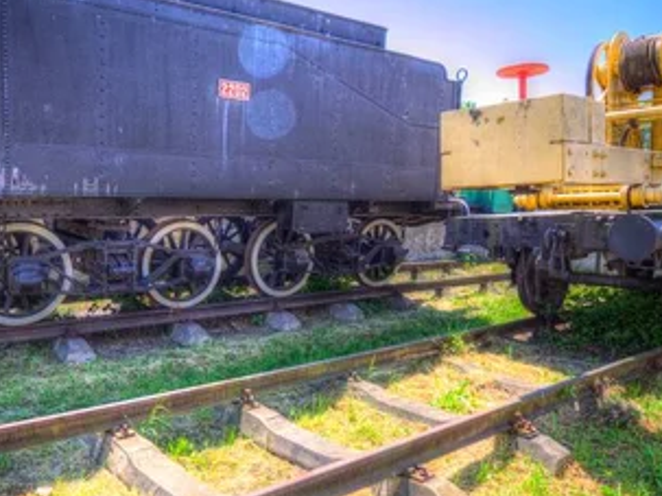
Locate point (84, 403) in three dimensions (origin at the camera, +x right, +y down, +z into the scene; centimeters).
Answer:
(-195, 122, 499)

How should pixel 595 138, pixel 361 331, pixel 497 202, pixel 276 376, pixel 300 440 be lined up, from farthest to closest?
pixel 497 202 > pixel 361 331 > pixel 595 138 > pixel 276 376 > pixel 300 440

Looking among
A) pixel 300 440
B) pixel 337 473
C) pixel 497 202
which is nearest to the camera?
pixel 337 473

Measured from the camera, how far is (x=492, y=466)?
4.17 meters

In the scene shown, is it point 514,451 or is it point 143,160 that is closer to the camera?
point 514,451

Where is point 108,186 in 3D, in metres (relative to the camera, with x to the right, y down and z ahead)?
(-2.40, -0.65, 6.85)

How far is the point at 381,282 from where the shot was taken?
10.8 m

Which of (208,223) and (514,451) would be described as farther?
(208,223)

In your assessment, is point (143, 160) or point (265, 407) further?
point (143, 160)

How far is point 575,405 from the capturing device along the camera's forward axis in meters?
5.12

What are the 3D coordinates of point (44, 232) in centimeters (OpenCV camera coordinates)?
(-316, -17, 698)

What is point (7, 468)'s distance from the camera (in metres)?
3.86

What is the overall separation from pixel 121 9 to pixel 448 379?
16.6 ft

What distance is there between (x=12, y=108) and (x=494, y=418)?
5.19 m

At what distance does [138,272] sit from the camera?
7.70m

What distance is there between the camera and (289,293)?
29.9ft

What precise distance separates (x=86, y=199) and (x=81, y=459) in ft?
12.0

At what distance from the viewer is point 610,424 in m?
5.00

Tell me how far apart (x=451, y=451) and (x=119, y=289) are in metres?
4.68

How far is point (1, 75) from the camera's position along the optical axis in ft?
20.0

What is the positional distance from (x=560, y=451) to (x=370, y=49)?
261 inches

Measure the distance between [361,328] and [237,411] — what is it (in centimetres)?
330

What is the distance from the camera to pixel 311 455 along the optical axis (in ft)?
12.7
